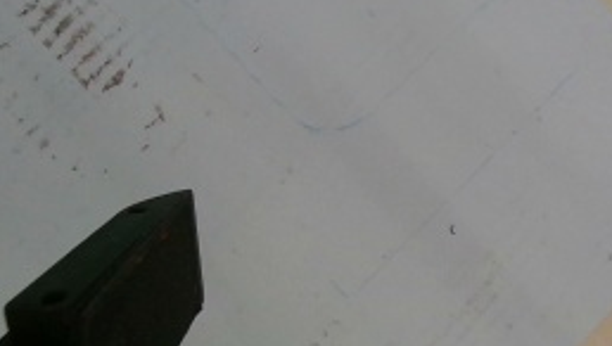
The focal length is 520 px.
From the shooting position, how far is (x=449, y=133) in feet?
1.046

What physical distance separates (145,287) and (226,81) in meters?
0.257

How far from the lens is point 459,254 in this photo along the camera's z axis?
0.311m

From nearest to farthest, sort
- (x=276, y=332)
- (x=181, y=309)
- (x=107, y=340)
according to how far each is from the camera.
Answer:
(x=107, y=340), (x=181, y=309), (x=276, y=332)

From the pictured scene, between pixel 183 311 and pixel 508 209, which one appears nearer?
pixel 183 311

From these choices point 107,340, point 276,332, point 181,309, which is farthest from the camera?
point 276,332

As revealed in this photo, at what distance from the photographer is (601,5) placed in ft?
1.067

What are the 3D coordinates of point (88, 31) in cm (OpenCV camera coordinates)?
(-12.9, -8.5, 32.9)

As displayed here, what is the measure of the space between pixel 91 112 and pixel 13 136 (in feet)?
0.151

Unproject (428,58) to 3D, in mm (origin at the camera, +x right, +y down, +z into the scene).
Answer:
(78, -73, 324)

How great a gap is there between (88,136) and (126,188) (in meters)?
0.038

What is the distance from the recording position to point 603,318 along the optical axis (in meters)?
0.306

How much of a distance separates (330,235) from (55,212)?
0.529 ft

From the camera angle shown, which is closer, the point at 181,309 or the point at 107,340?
the point at 107,340

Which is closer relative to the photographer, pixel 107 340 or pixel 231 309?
pixel 107 340

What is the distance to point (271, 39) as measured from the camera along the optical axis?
0.327 meters

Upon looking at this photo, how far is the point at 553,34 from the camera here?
324mm

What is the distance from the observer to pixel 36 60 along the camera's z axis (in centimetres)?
32.8

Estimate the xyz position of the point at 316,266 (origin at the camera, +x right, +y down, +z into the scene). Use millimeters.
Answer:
(7, 57, 313)

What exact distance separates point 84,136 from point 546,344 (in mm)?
309

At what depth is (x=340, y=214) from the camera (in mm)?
315

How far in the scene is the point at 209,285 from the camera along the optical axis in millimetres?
313
